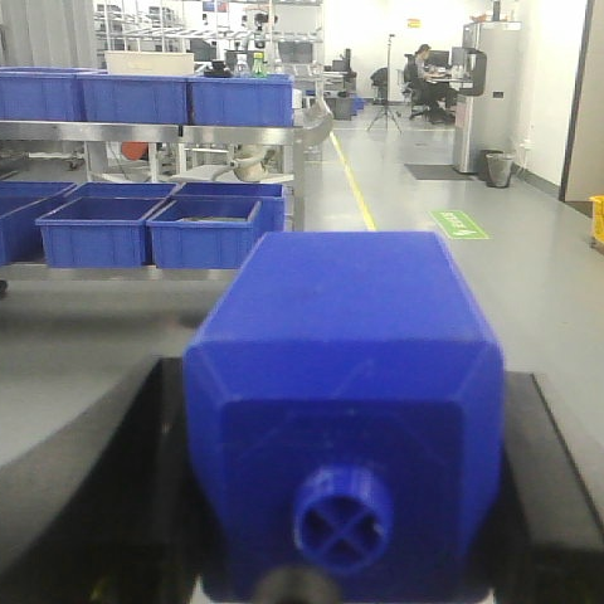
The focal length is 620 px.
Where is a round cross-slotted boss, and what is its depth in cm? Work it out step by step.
Position in the image: (344, 519)
Edge pixels: (342, 466), (342, 574)
Apparent span = 574 - 466 = 108 px
Real span ≈ 1.4 cm
Depth = focal length * real span / apparent span = 620 * 1.4 / 108 = 8.0 cm
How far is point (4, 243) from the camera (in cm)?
205.3
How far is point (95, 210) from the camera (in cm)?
242.9
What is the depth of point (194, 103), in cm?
201.8
